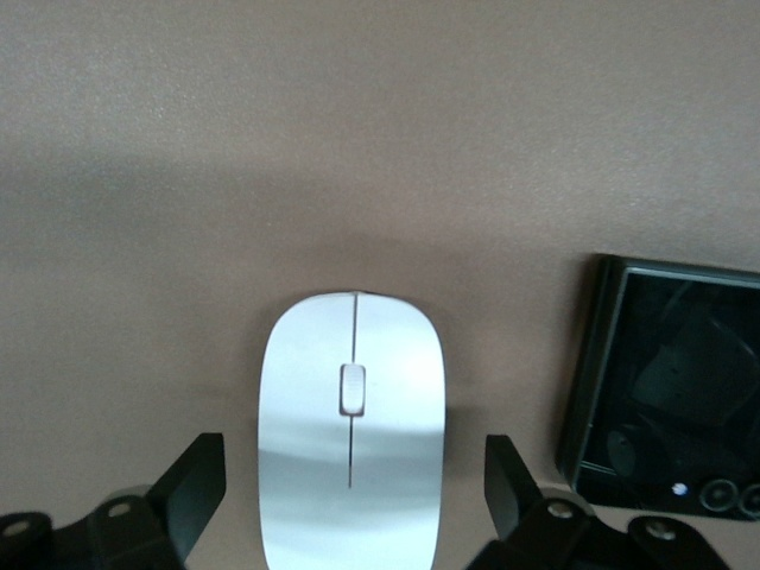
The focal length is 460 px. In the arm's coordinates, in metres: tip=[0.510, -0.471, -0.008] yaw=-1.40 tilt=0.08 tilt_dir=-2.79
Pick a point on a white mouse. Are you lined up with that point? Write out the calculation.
White mouse: pixel (352, 438)
Spot straight below the gripper: (354, 464)
Offset right in the image: about 0.001 m
Offset up in the image: about 0.022 m
Image right, in the arm's axes = (cos(yaw), sin(yaw)) = (cos(-1.40), sin(-1.40)) = (0.170, -0.985)
Image up, in the arm's axes = (-sin(yaw), cos(yaw)) = (0.985, 0.170)
Move = offset right * image right + offset up * image up = 0.001 * (0.170, -0.985) + 0.022 * (0.985, 0.170) = (0.022, 0.003) m
Target = tip + move = (0.510, -0.471) + (0.022, 0.003) = (0.532, -0.468) m
Distance to move = sqrt(0.022^2 + 0.003^2) = 0.022 m
Lined up (within 0.02 m)? 0.022 >= 0.02, so no
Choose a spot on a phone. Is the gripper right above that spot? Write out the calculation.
Phone: pixel (666, 392)
Spot straight below the gripper: (354, 464)
Offset right in the image: about 0.101 m
Offset up in the image: about 0.030 m
Image right, in the arm's axes = (cos(yaw), sin(yaw)) = (cos(-1.40), sin(-1.40)) = (0.170, -0.985)
Image up, in the arm's axes = (-sin(yaw), cos(yaw)) = (0.985, 0.170)
Move = offset right * image right + offset up * image up = 0.101 * (0.170, -0.985) + 0.030 * (0.985, 0.170) = (0.047, -0.094) m
Target = tip + move = (0.510, -0.471) + (0.047, -0.094) = (0.557, -0.565) m
Distance to move = sqrt(0.047^2 + (-0.094)^2) = 0.105 m
Lined up (within 0.02 m)? 0.105 >= 0.02, so no
